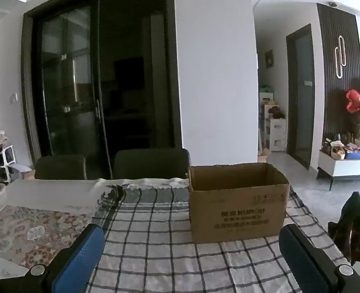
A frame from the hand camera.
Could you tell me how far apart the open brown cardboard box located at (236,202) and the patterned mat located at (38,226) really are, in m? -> 0.632 m.
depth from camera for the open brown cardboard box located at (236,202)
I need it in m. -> 0.444 m.
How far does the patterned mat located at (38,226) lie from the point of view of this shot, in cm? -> 56.3 cm.
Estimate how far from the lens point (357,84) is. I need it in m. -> 1.980 m.
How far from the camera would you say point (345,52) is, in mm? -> 1899 mm.
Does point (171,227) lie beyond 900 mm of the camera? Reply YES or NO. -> NO.
